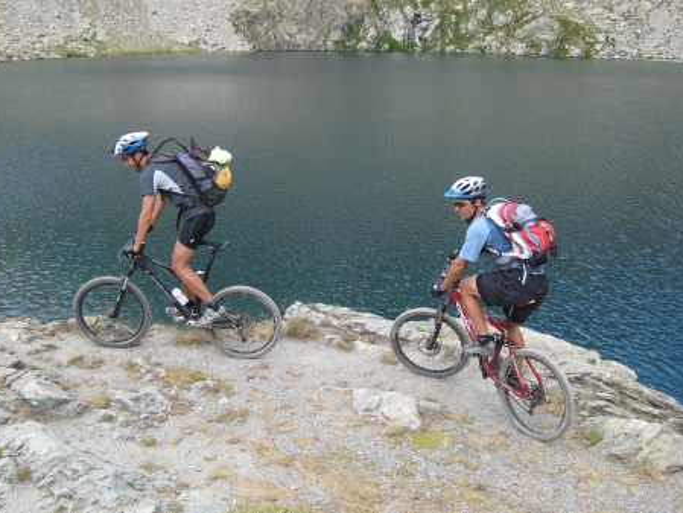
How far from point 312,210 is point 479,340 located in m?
25.3

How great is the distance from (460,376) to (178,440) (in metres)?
5.25

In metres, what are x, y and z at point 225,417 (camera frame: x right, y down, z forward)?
(-1.85, 2.57, 9.12)

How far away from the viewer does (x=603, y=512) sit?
7.58m

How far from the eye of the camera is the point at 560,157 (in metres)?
45.6

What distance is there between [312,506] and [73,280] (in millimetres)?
21682

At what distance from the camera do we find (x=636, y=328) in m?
23.4

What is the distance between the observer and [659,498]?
7.94 m

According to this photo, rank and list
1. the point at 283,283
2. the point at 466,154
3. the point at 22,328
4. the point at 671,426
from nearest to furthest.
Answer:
the point at 671,426 → the point at 22,328 → the point at 283,283 → the point at 466,154

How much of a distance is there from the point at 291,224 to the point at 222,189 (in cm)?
2203

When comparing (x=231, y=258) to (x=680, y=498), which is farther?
(x=231, y=258)

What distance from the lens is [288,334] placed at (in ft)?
40.7

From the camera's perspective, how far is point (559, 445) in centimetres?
895

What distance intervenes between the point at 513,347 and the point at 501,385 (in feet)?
2.24

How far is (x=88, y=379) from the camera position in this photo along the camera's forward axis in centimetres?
1005

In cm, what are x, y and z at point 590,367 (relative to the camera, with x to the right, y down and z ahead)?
(541, 241, 1276)

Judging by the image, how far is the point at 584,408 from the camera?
32.5ft

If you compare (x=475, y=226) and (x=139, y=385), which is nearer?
(x=475, y=226)

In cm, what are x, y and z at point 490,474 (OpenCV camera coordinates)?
(210, 308, 826)

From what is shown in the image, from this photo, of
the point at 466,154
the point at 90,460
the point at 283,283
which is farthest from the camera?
the point at 466,154

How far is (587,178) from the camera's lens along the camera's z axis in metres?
40.8

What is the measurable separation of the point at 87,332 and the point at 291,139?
133ft

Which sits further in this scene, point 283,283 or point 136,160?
point 283,283
